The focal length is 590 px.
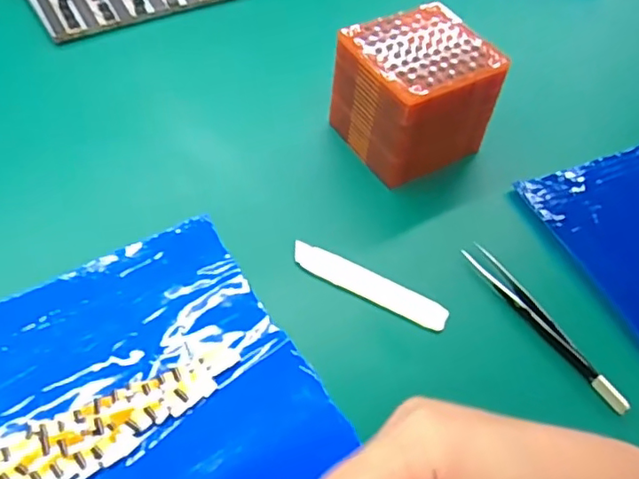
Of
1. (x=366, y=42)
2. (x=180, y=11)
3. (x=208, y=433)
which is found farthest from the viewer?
(x=180, y=11)

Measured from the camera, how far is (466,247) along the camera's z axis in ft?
1.252

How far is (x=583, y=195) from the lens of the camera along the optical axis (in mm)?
413

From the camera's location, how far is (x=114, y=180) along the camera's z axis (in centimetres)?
44.6

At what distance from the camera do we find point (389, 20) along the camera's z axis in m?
0.404

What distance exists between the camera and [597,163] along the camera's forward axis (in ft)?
1.432

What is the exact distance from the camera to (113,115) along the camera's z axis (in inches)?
18.64

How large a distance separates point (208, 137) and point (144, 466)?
0.251 meters

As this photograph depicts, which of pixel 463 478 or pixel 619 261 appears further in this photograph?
pixel 619 261

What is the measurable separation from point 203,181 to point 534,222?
9.40 inches

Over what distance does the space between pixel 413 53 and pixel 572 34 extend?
33.1 cm

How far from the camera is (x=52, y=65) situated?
19.20 inches

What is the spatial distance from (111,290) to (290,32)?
288 mm

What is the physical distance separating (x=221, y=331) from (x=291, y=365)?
0.149 feet

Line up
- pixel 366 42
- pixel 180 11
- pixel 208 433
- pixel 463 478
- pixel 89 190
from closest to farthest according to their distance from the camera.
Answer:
pixel 463 478, pixel 208 433, pixel 366 42, pixel 89 190, pixel 180 11

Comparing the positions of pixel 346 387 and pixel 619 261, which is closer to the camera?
pixel 346 387

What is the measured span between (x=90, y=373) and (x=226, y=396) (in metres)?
0.076

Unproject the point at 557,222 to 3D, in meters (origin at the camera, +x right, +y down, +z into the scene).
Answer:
(0.164, -0.012, 0.394)

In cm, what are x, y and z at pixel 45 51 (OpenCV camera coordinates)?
(-22.2, -15.3, 49.3)

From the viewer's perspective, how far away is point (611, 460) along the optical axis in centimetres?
19.2

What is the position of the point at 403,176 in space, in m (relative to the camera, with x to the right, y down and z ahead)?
(0.059, -0.044, 0.408)

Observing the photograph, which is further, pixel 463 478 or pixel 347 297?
pixel 347 297

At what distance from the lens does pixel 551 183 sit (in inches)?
16.60
